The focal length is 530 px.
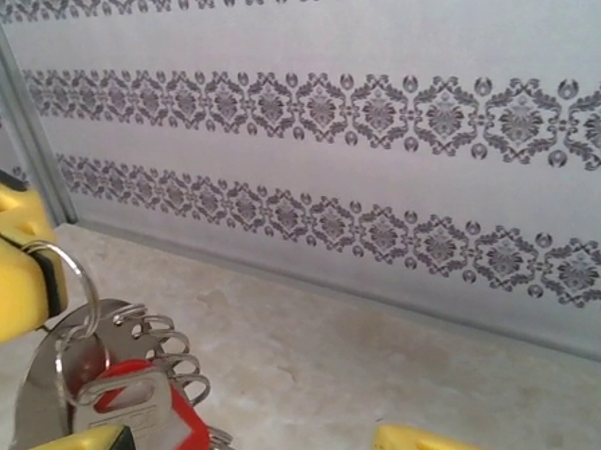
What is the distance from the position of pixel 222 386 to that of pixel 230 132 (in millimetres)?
281

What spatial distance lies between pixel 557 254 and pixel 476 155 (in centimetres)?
11.2

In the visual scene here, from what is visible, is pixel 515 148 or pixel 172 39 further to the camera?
pixel 172 39

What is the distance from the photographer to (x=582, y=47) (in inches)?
15.52

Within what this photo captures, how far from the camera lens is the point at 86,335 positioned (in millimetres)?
115

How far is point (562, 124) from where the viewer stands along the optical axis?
42.6 cm

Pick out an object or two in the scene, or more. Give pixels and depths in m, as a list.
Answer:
- key [156, 431]: 0.131 m

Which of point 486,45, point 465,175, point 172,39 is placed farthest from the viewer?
point 172,39

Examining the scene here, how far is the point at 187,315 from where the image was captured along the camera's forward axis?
60.0cm

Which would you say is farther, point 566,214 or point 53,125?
point 53,125

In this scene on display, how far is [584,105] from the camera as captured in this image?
1.349 ft

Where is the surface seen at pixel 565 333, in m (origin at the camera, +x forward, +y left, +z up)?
(0.510, -0.245, -0.102)

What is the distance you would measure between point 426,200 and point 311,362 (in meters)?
0.19

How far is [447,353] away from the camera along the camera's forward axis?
50.7 centimetres

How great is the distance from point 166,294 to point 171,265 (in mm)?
63

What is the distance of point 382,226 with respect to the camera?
56.1cm

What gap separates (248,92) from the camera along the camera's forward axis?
0.56m

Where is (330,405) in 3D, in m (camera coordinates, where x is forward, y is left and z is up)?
(0.469, -0.026, -0.161)
